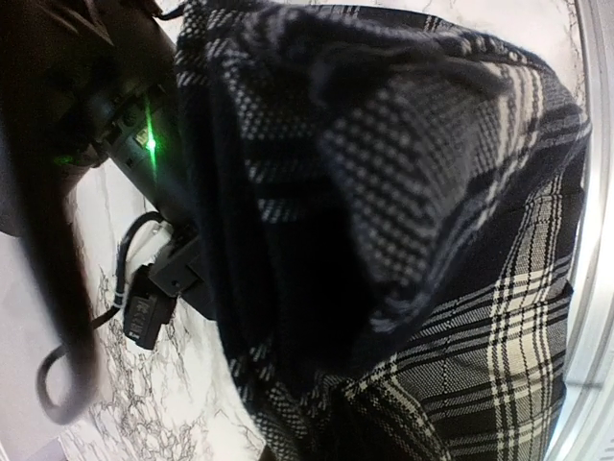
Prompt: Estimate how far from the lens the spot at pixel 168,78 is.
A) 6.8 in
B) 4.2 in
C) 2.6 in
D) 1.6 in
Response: B)

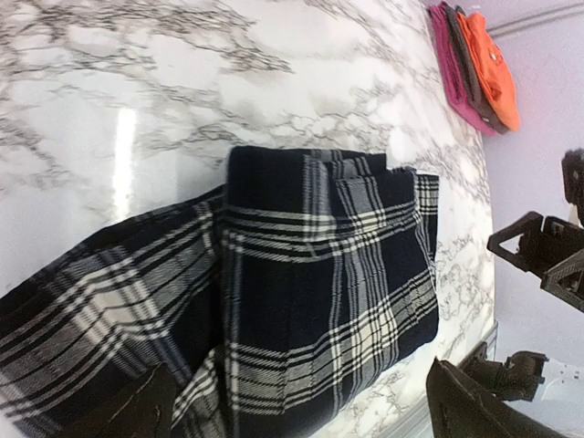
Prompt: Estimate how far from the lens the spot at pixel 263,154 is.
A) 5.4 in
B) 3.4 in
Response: A)

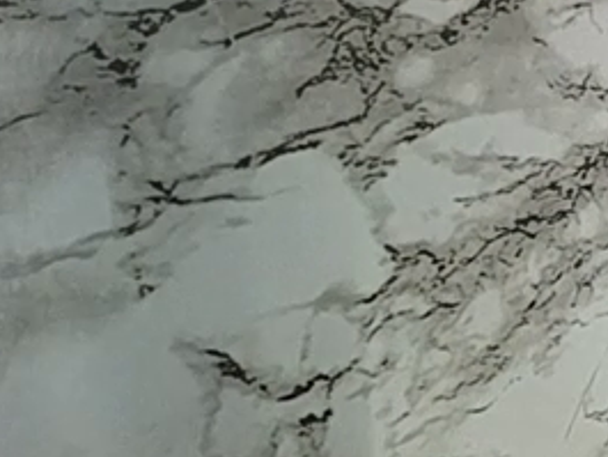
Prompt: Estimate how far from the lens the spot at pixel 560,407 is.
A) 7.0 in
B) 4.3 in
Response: A)

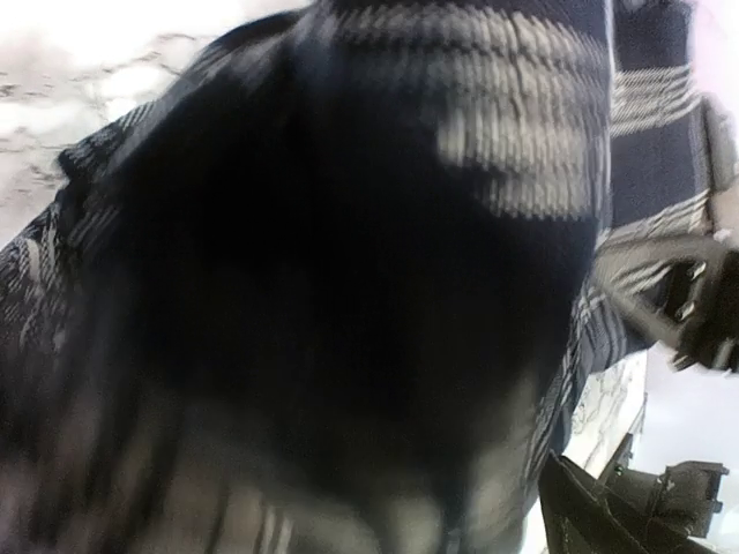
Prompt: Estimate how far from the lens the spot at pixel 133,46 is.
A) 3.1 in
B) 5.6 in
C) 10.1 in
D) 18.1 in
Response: A)

